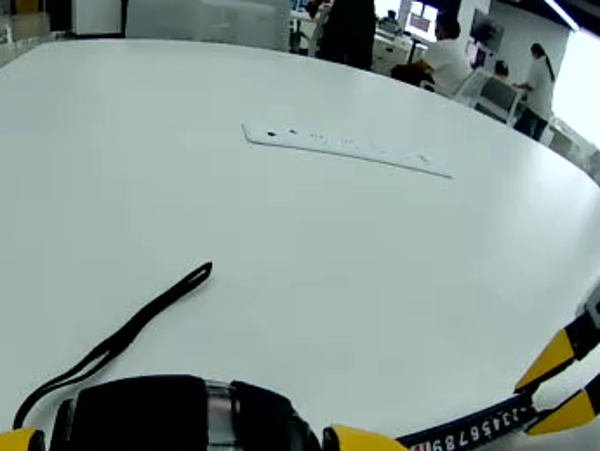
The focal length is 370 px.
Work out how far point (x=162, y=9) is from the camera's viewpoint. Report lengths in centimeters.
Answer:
84.8
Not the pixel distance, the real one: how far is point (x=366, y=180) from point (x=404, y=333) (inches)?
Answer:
8.2
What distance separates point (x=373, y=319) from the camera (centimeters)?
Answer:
24.8
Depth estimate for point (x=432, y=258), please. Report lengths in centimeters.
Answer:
33.0
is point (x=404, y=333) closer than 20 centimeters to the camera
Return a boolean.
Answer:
false
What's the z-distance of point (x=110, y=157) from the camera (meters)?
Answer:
0.323
